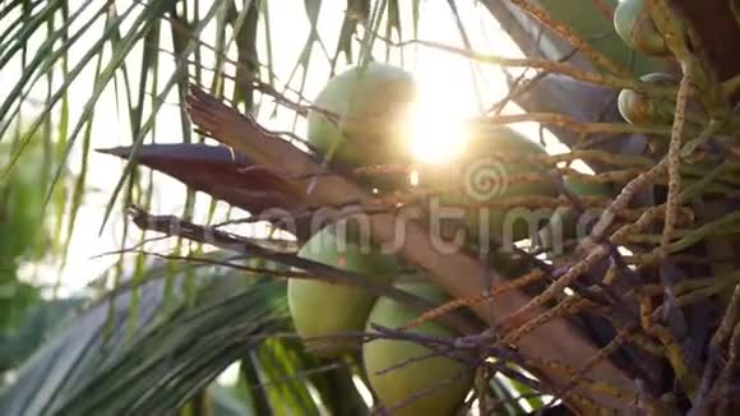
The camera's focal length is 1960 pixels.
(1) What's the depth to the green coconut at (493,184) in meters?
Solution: 3.18
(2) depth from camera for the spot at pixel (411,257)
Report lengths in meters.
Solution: 3.47
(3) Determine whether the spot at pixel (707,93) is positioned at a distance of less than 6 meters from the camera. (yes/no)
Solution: Yes.
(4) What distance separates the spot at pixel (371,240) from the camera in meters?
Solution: 3.47
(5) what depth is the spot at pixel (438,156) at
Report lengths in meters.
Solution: 3.19
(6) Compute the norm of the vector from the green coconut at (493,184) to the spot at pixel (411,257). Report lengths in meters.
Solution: 0.35
